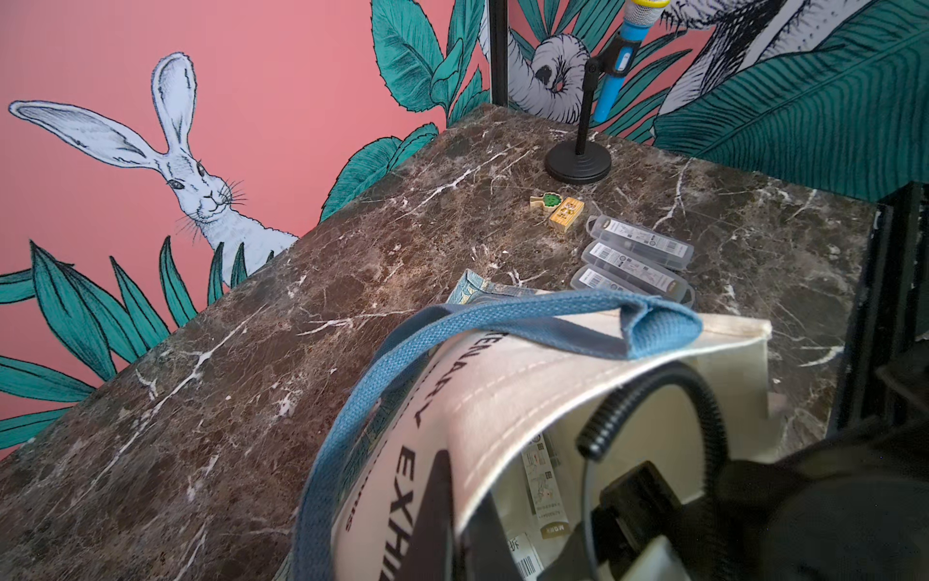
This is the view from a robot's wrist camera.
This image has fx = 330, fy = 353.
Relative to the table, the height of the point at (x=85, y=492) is 0.0 cm.
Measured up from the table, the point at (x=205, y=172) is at 16.0 cm.
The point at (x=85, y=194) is 19.9 cm above the table.
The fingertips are 26.8 cm off the table.
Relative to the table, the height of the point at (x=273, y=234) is 3.2 cm.
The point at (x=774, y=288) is 0.0 cm above the table.
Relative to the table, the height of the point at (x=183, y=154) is 19.0 cm.
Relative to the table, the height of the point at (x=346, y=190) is 2.0 cm.
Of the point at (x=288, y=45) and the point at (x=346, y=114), the point at (x=346, y=114) is lower.
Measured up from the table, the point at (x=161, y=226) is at 13.0 cm.
